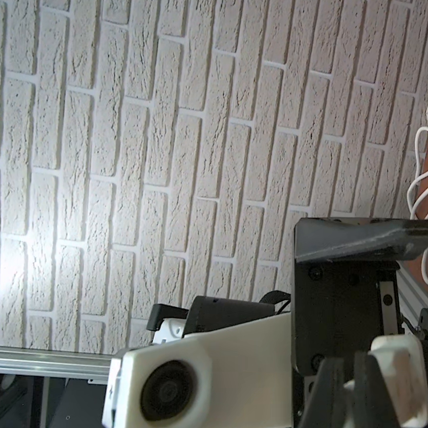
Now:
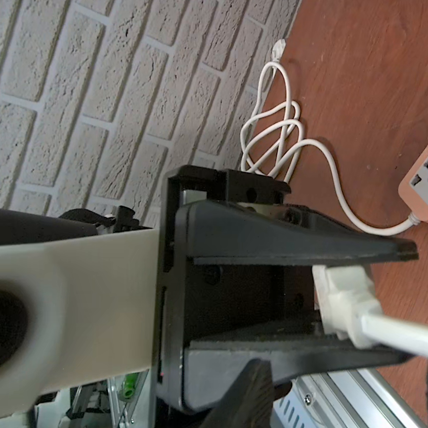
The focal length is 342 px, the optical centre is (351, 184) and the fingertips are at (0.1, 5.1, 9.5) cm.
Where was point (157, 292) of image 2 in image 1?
[292, 366]
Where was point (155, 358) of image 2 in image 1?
[294, 416]
